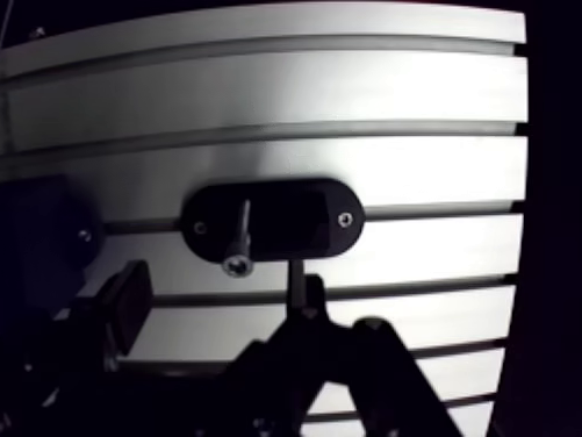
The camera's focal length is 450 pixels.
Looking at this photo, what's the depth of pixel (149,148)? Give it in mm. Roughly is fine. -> Pixel (149,148) sits about 252 millimeters away.
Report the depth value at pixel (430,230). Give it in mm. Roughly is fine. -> Roughly 263 millimeters.
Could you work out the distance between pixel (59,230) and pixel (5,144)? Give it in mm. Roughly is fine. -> About 75 millimeters.
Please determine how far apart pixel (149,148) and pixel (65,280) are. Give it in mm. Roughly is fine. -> I'd say 94 millimeters.
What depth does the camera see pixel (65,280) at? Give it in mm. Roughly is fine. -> Around 241 millimeters.
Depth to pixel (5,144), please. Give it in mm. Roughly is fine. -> That's 244 millimeters.
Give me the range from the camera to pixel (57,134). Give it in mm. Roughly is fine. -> Pixel (57,134) sits about 244 millimeters away.
